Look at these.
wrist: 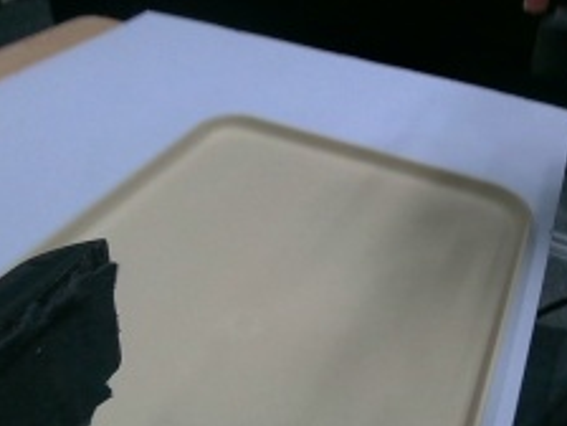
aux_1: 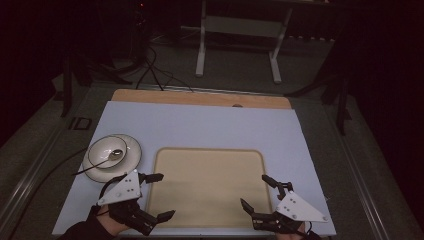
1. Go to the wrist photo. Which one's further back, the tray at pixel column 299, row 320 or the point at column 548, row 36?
The tray at pixel column 299, row 320
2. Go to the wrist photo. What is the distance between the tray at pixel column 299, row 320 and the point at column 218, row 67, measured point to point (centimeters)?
35.0 cm
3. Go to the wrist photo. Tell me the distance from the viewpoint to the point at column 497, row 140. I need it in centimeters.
47.0 cm
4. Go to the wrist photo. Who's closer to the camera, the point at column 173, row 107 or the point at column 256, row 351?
The point at column 256, row 351
